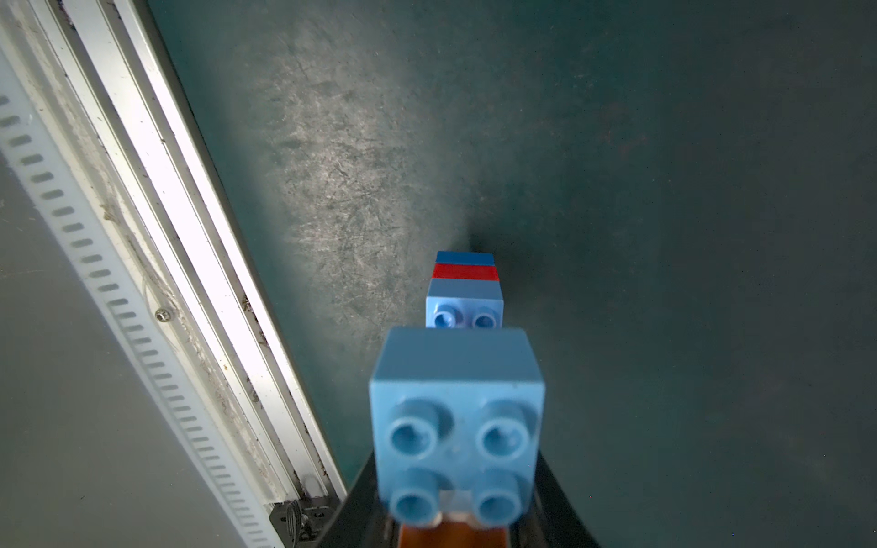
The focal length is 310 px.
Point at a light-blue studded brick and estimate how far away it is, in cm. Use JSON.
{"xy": [458, 385], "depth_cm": 5.8}
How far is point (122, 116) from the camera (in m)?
0.20
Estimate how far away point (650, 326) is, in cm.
23.1
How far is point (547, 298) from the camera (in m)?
0.23
